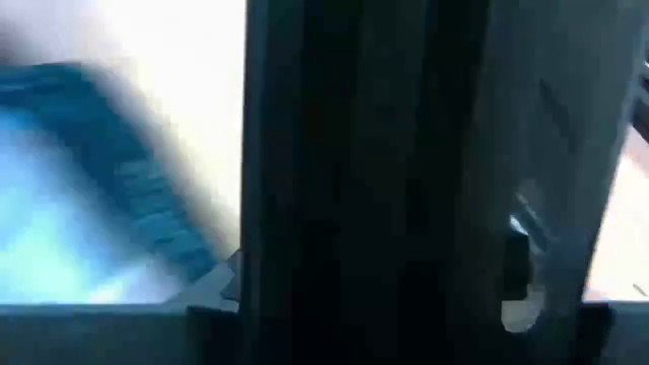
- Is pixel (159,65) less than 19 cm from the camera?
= nope
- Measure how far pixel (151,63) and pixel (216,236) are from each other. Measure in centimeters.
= 14.3
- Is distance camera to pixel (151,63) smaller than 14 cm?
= nope
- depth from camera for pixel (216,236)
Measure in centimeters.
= 24.8
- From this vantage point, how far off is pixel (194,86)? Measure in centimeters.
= 25.3
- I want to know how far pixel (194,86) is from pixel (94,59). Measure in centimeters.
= 7.9
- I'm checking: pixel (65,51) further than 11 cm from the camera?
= yep
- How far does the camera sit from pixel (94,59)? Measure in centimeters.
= 25.1
